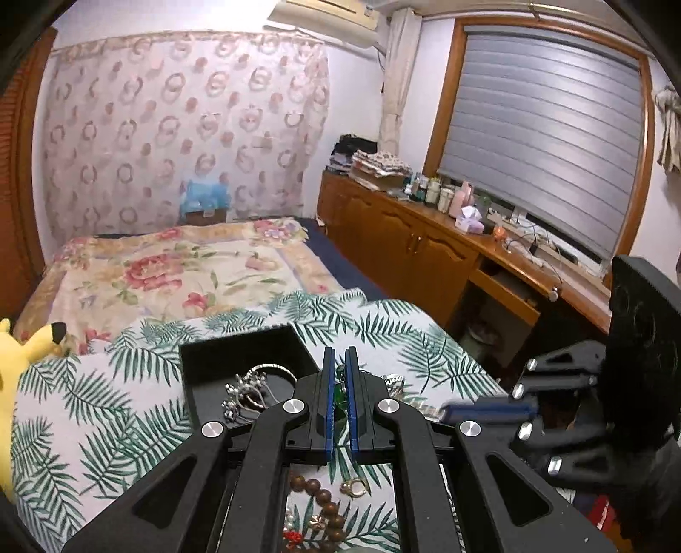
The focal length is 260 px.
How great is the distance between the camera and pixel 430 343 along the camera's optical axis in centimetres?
39.5

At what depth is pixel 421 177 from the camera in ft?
5.63

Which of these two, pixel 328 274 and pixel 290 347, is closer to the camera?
pixel 290 347

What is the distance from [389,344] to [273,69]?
6.745ft

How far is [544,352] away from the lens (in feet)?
2.00

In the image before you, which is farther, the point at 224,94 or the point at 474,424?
the point at 224,94

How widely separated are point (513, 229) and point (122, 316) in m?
1.88

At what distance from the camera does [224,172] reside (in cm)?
169.0

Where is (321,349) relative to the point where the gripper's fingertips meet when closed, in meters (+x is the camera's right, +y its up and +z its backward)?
(-0.025, -0.045, -0.212)

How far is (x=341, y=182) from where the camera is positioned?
6.358 feet

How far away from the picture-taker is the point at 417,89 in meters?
1.58

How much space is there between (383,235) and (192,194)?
1405 millimetres

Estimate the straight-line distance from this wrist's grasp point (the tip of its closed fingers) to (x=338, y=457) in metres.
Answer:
0.16

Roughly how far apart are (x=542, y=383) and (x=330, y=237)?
2142 millimetres

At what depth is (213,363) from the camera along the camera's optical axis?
249 mm

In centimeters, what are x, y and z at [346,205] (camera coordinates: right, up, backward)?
(4.5, 64.3, -193.5)

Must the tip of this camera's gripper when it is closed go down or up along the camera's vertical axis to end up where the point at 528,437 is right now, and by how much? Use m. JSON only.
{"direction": "down", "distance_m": 0.043}

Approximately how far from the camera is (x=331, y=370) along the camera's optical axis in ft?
0.34

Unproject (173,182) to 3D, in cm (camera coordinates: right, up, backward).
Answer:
(-120.9, 77.9, -150.1)

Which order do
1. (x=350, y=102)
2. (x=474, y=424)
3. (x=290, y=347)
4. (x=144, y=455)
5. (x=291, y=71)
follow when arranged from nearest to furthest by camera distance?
1. (x=474, y=424)
2. (x=144, y=455)
3. (x=290, y=347)
4. (x=291, y=71)
5. (x=350, y=102)

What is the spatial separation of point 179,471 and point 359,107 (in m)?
2.45

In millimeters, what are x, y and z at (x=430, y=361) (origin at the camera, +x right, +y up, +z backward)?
(134, -106, -362)

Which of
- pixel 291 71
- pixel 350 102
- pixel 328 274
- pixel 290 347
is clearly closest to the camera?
pixel 290 347

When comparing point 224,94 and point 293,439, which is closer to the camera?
point 293,439

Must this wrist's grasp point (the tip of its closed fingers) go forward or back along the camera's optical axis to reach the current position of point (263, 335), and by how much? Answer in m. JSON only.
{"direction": "forward", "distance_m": 0.141}

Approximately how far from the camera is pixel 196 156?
150.3cm

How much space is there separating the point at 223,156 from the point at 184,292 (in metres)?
1.33
